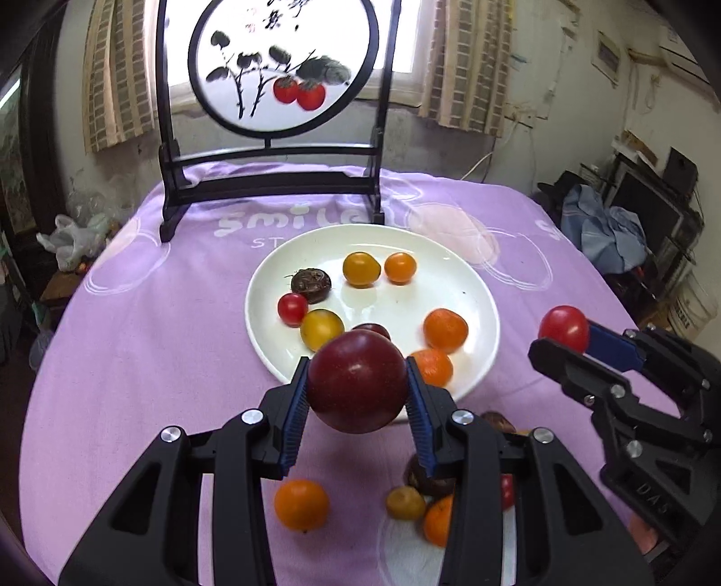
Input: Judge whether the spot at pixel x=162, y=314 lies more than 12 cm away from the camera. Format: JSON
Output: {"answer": true}
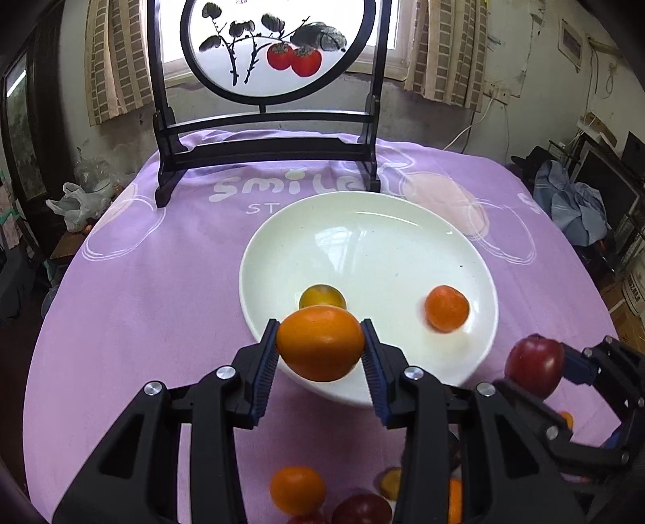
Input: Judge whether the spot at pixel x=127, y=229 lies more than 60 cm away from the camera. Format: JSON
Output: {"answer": false}
